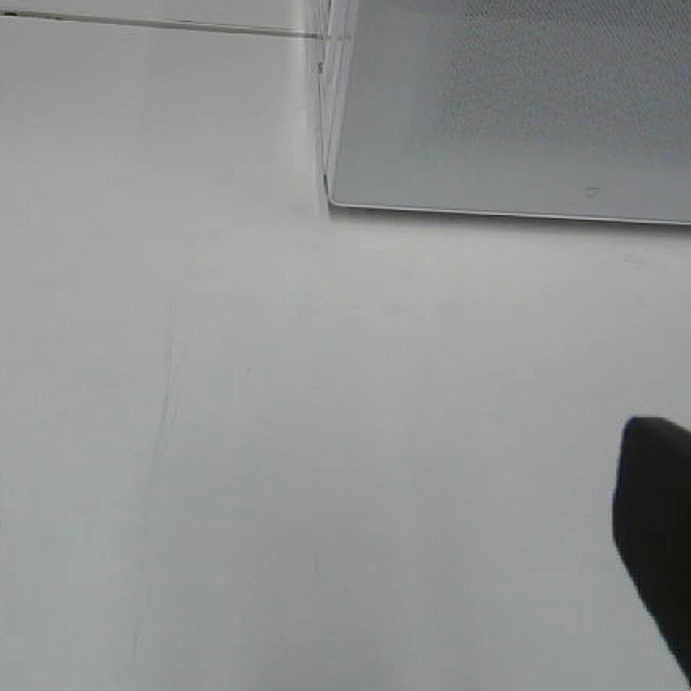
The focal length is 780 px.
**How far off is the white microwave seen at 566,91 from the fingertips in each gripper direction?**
15.6 centimetres to the right, 2.0 centimetres up, 37.0 centimetres forward

